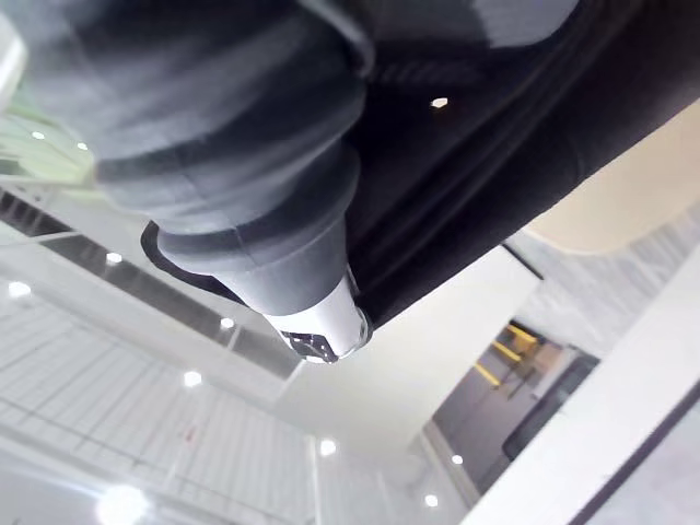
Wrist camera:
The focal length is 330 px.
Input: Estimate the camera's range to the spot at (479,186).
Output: 3.7 inches
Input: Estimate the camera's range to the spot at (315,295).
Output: 2.9 inches
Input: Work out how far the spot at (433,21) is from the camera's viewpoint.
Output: 2.4 inches
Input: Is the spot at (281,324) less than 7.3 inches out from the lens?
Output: Yes
